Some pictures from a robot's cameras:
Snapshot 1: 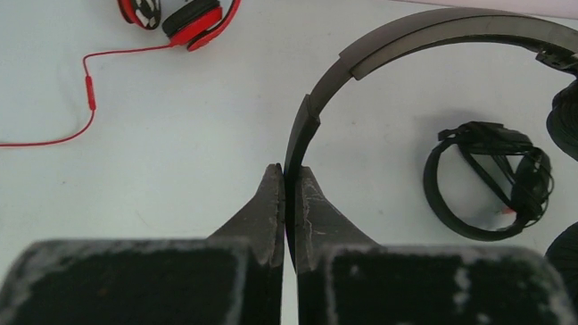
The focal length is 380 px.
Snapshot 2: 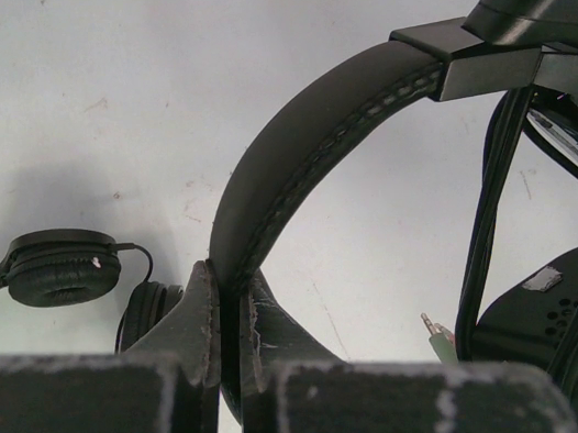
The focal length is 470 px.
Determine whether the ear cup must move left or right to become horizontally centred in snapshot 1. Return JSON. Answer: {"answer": "right"}
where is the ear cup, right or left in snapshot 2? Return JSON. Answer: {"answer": "left"}
